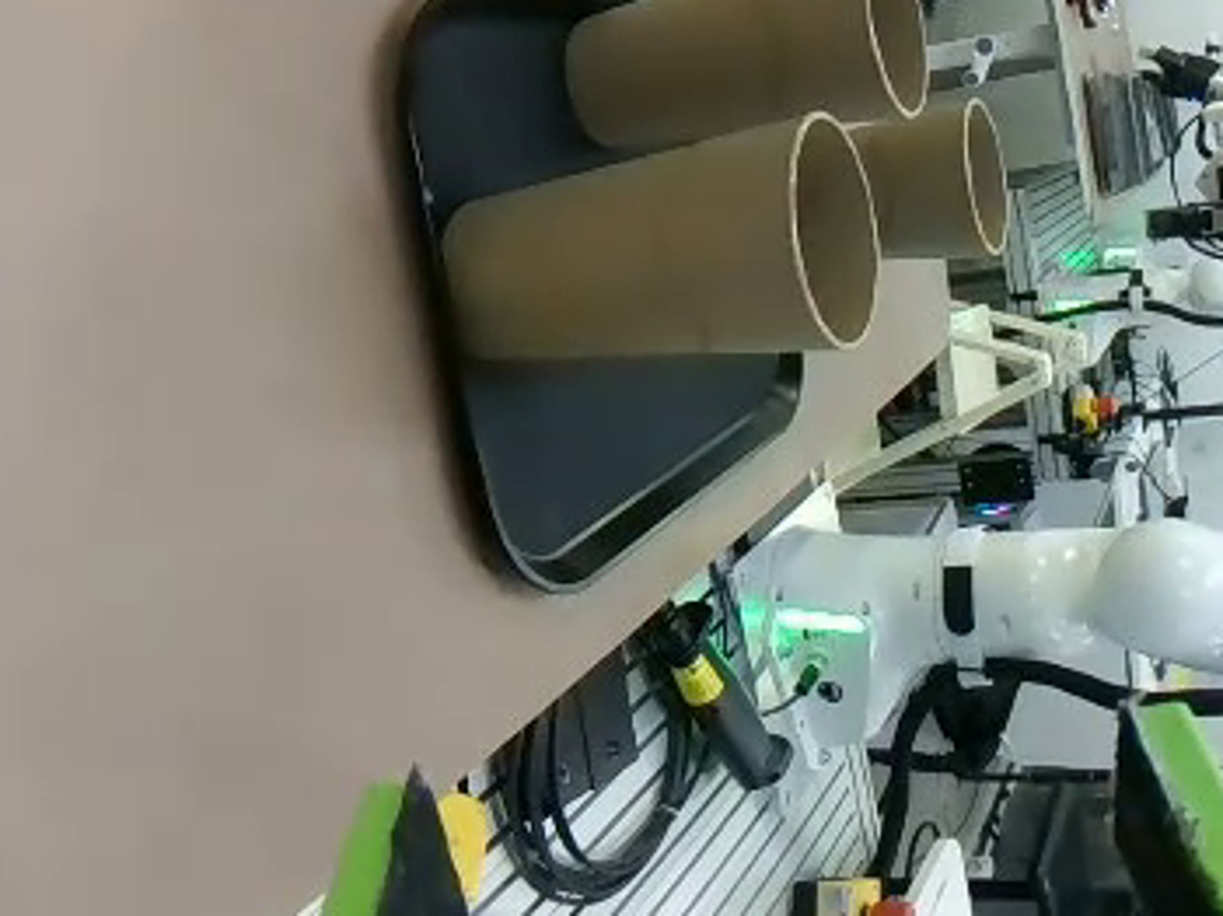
* **length estimate for the cup at (725, 246):** 162 mm
* **width (the cup at (725, 246)):** 68 mm
* **measured depth of the cup at (725, 246):** 416 mm
